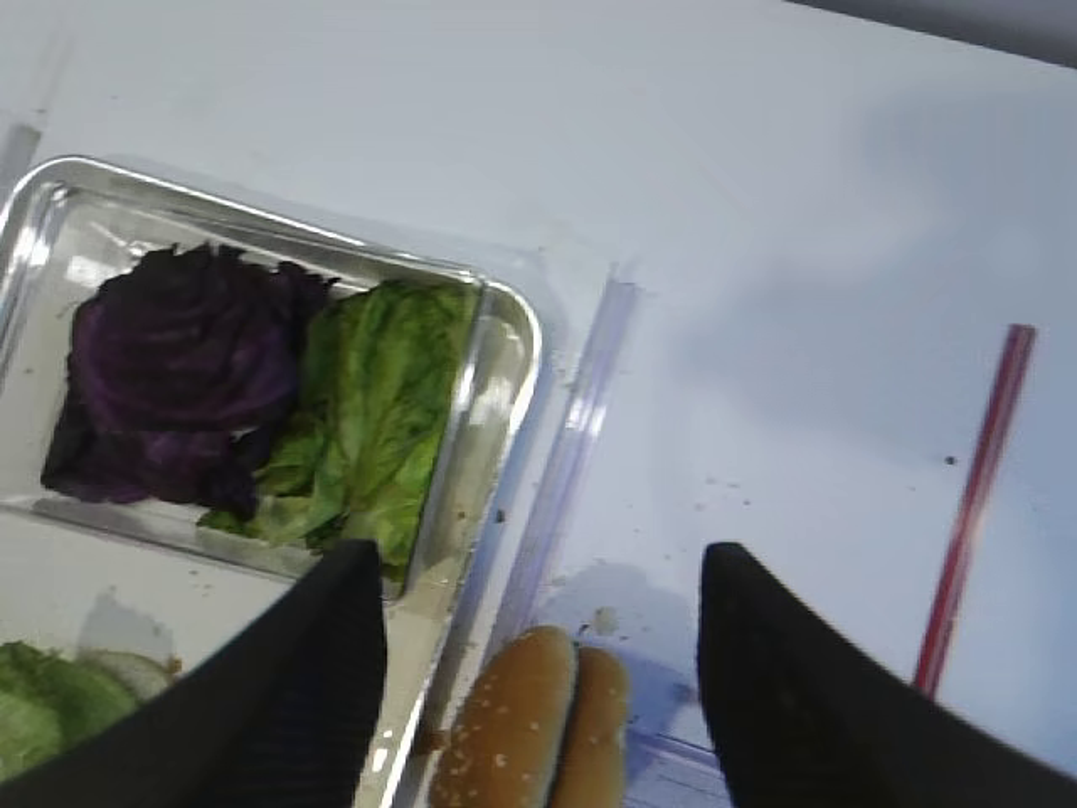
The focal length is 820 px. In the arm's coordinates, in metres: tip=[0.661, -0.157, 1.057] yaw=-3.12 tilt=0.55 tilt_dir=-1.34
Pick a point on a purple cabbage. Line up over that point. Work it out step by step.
Purple cabbage: pixel (189, 340)
Spot straight below the gripper: (606, 540)
Offset right in the picture ~ -0.163 m
Offset up in the picture ~ 0.079 m
Picture right, in the arm's axes = (cos(yaw), sin(yaw)) = (cos(-3.12), sin(-3.12)) = (-1.000, -0.022)
Picture up, in the arm's axes = (-sin(yaw), cos(yaw)) = (0.022, -1.000)
Move = offset right * picture right + offset up * picture up = -0.163 * (-1.000, -0.022) + 0.079 * (0.022, -1.000) = (0.165, -0.075) m
Target = tip + move = (0.661, -0.157) + (0.165, -0.075) = (0.826, -0.232) m
Length of the move = sqrt(0.165**2 + (-0.075)**2) = 0.181 m
Lined up before the move (within 0.02 m)? 0.181 >= 0.02, so no
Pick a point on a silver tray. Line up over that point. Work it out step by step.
Silver tray: pixel (79, 219)
Spot straight below the gripper: (606, 540)
Offset right in the picture ~ -0.251 m
Offset up in the picture ~ 0.148 m
Picture right, in the arm's axes = (cos(yaw), sin(yaw)) = (cos(-3.12), sin(-3.12)) = (-1.000, -0.022)
Picture up, in the arm's axes = (-sin(yaw), cos(yaw)) = (0.022, -1.000)
Move = offset right * picture right + offset up * picture up = -0.251 * (-1.000, -0.022) + 0.148 * (0.022, -1.000) = (0.254, -0.142) m
Target = tip + move = (0.661, -0.157) + (0.254, -0.142) = (0.915, -0.299) m
Length of the move = sqrt(0.254**2 + (-0.142)**2) = 0.291 m
Lined up before the move (within 0.02 m)? 0.291 >= 0.02, so no
